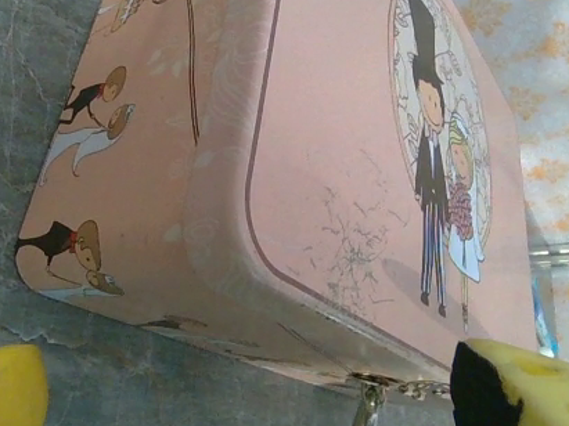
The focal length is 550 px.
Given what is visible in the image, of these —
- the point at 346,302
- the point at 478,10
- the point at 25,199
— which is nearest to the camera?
the point at 346,302

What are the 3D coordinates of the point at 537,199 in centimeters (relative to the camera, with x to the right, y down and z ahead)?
(36.2, -2.0, 81.0)

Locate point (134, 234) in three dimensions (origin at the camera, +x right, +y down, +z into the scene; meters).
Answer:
(-0.032, 0.005, 0.115)

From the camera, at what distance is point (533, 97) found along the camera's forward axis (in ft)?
2.11

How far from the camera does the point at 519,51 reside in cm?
58.9

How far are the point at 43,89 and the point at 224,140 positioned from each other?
0.294 ft

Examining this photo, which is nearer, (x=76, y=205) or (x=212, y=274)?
(x=212, y=274)

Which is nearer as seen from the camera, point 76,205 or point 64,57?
point 76,205

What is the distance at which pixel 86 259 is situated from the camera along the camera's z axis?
12.6 centimetres

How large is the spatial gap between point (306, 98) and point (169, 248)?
4.9 cm

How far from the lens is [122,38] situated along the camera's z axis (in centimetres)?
16.0

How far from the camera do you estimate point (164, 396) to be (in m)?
0.19

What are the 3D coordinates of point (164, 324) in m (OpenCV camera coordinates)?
(-0.035, 0.032, 0.159)

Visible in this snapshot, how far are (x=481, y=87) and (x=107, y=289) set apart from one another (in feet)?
0.73

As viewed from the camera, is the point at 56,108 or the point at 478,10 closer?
the point at 56,108

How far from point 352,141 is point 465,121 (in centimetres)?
12.0

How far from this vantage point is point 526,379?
79mm

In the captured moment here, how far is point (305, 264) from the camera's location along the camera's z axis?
11.7cm

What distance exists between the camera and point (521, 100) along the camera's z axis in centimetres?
65.0

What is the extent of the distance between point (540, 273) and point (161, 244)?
806 millimetres

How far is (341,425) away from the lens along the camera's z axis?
290 mm

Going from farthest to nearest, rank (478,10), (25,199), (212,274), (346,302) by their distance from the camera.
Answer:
1. (478,10)
2. (25,199)
3. (346,302)
4. (212,274)

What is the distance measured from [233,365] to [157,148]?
0.13 meters
